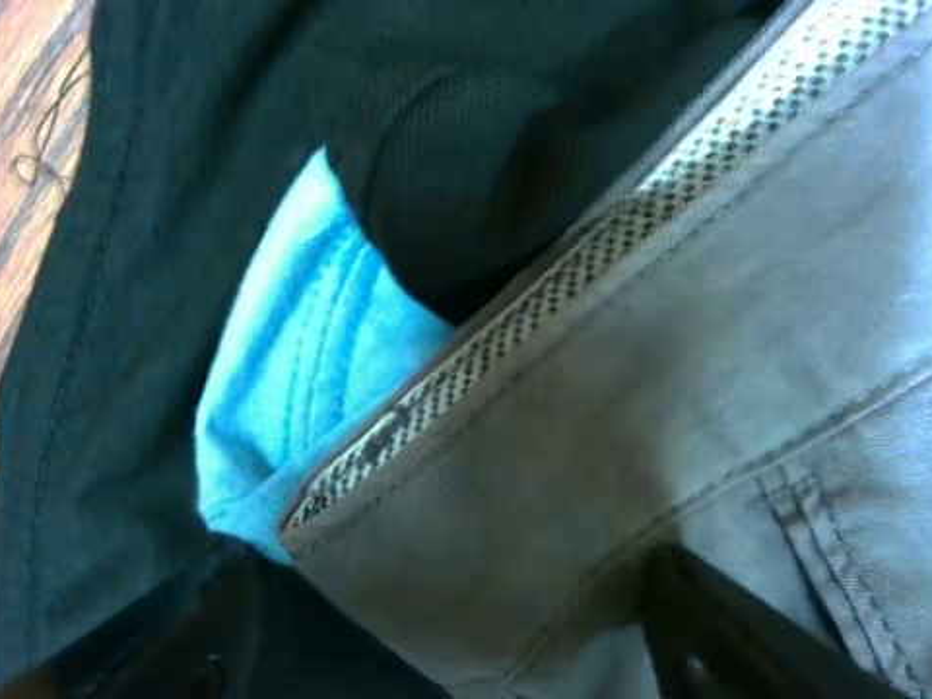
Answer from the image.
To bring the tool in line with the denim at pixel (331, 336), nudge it left.
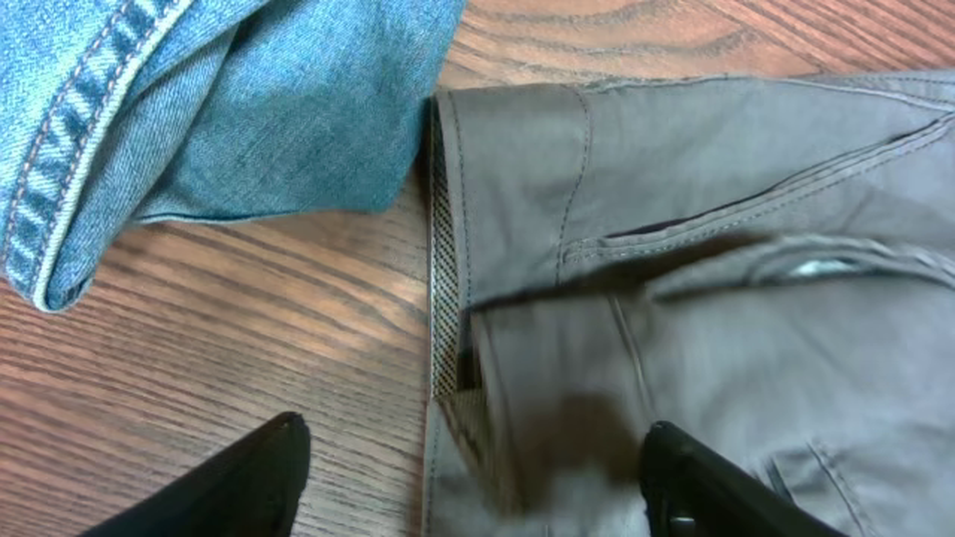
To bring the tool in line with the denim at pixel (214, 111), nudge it left.
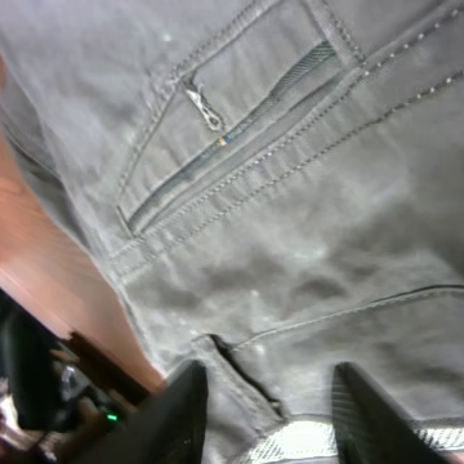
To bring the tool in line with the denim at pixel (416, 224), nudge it right.
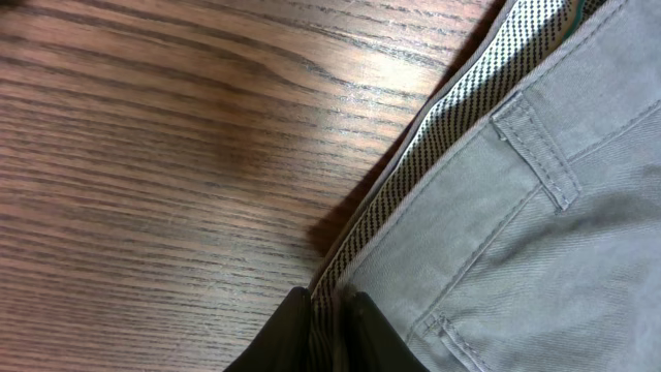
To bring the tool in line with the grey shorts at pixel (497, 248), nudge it right.
